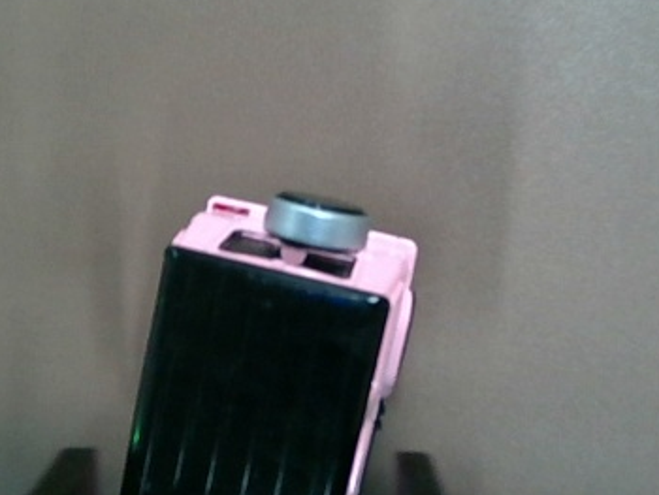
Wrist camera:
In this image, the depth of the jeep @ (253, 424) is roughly 129 mm.
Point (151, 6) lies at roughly 165 mm from the camera.
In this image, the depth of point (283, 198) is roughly 143 mm.
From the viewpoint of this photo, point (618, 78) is 158 mm away.
